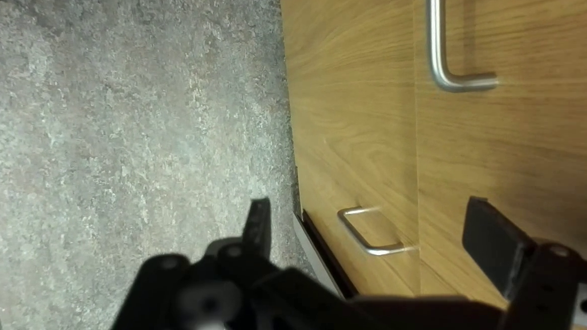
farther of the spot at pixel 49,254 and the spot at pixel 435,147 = The spot at pixel 49,254
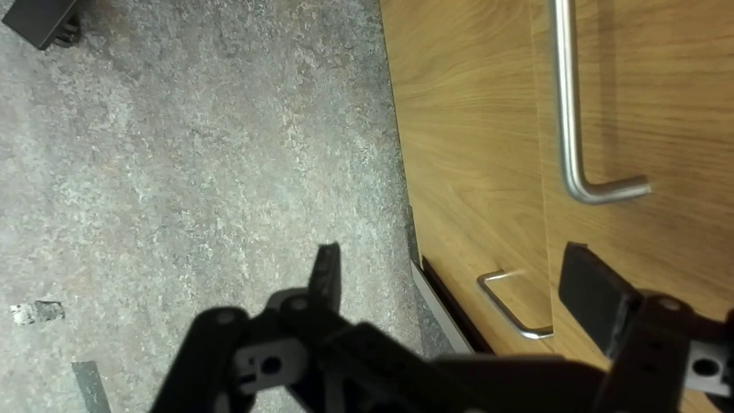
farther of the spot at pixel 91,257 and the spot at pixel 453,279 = The spot at pixel 91,257
